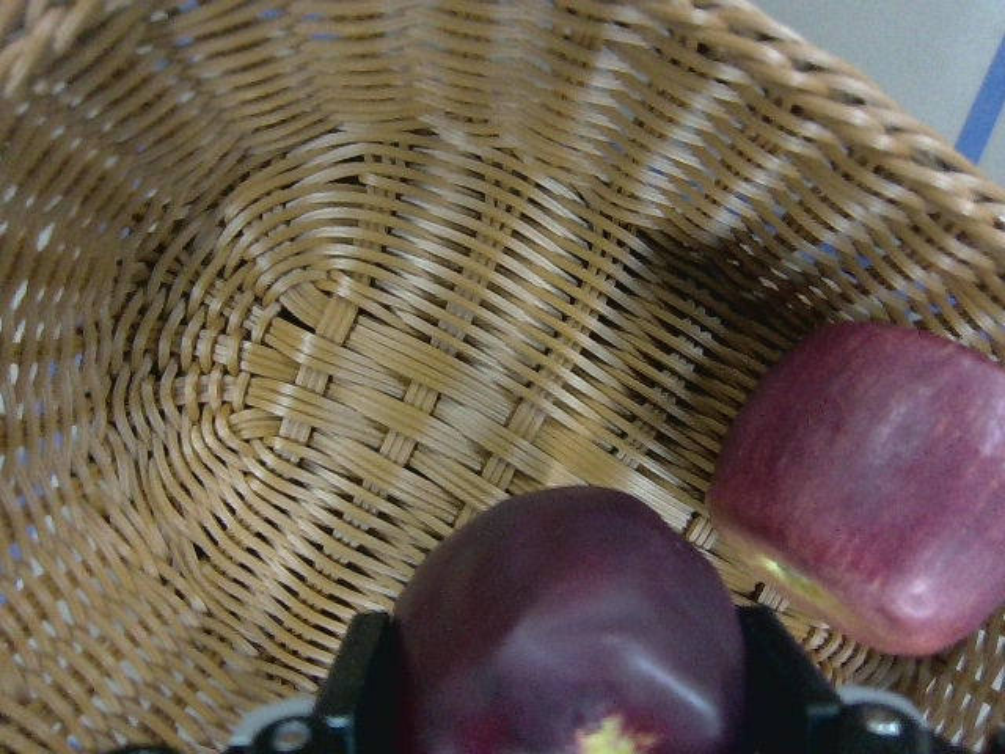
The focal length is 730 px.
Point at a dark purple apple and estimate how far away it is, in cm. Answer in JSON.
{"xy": [856, 490], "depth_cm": 16.9}
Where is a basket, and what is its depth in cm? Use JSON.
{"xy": [365, 270], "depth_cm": 20.8}
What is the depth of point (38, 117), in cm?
15.2
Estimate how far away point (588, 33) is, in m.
0.170
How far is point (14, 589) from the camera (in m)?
0.179
